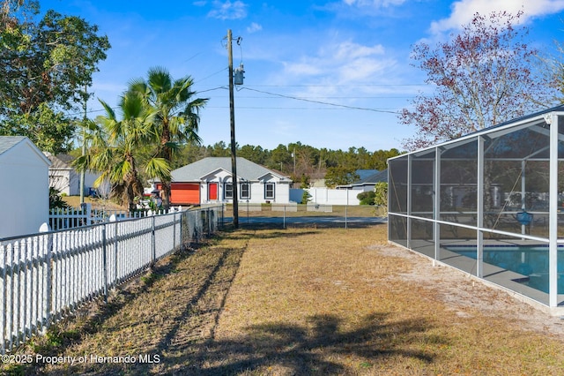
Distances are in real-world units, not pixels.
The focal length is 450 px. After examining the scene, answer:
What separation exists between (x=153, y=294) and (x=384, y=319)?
3575 mm

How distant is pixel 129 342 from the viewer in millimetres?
4816

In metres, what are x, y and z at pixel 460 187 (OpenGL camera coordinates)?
(4.78, 0.01, -12.18)

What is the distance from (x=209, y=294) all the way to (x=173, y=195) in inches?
1280

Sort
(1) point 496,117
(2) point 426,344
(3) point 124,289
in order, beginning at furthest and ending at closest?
1. (1) point 496,117
2. (3) point 124,289
3. (2) point 426,344

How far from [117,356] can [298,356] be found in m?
1.77

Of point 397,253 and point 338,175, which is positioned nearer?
point 397,253

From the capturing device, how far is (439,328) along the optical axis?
5559 mm

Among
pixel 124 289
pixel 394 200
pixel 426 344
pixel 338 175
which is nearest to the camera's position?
pixel 426 344

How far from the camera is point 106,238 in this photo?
6.61 metres

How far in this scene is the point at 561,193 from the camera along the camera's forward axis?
932 cm

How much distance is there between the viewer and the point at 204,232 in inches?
625

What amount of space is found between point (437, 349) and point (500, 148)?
22.8 feet

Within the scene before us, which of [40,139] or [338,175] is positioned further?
[338,175]

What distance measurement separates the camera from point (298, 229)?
65.6ft

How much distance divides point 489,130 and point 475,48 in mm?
11226

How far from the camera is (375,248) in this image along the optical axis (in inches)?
537

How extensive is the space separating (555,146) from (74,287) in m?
6.51

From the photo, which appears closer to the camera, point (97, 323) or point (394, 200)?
point (97, 323)

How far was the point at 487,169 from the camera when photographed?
10828mm

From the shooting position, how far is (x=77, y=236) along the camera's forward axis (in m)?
5.71

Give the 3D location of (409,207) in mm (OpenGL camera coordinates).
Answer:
(3611, -562, -12891)

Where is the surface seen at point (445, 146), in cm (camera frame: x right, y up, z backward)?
(375, 94, -1042)
